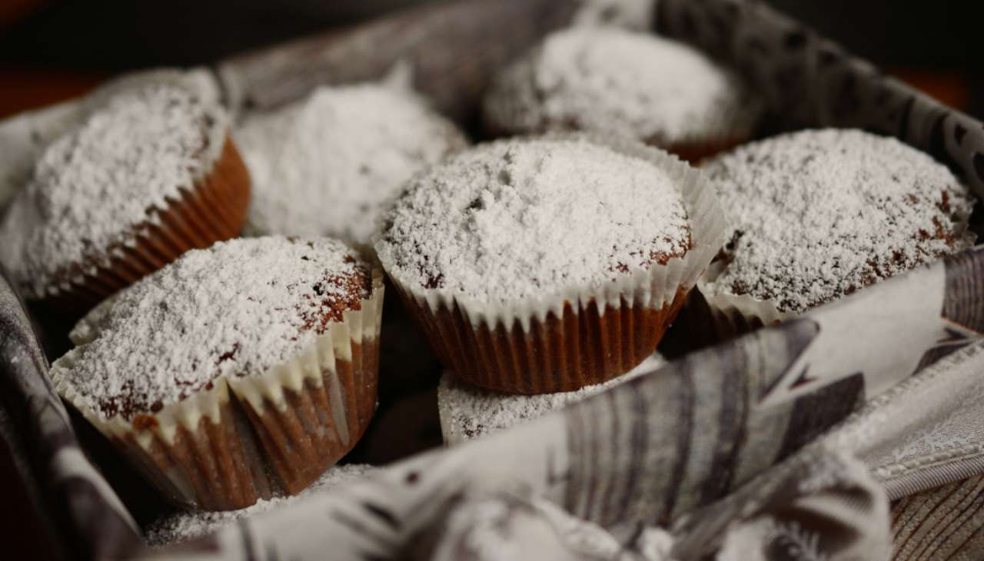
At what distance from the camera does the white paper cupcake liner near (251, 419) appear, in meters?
0.19 meters
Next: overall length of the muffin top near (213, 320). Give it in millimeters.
65 millimeters
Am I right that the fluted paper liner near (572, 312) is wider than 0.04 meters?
yes
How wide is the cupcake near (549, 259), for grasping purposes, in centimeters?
7 centimeters
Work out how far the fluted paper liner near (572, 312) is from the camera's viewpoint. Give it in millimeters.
190 millimeters
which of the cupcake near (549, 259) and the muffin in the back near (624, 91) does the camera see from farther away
the muffin in the back
